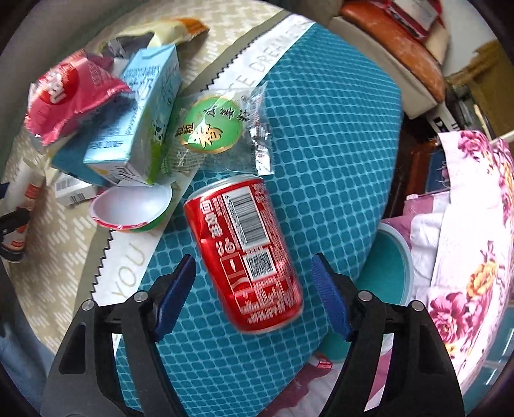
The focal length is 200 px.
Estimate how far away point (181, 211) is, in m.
0.152
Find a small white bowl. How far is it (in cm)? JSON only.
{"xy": [132, 208], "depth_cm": 12.5}
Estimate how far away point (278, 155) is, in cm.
17.3
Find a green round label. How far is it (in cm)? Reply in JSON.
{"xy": [212, 125], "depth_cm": 13.4}
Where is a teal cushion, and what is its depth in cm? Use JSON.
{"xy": [321, 134], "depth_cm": 18.4}
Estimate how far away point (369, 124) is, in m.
0.200
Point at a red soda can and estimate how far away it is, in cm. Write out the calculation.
Location: (247, 253)
Edge pixels: (207, 269), (284, 242)
Size in pixels = sqrt((284 - 207)^2 + (269 - 242)^2) = 82 px
True size ≈ 4.8 cm
Distance = focal length * true size / size in pixels = 200 * 4.8 / 82 = 11.7 cm
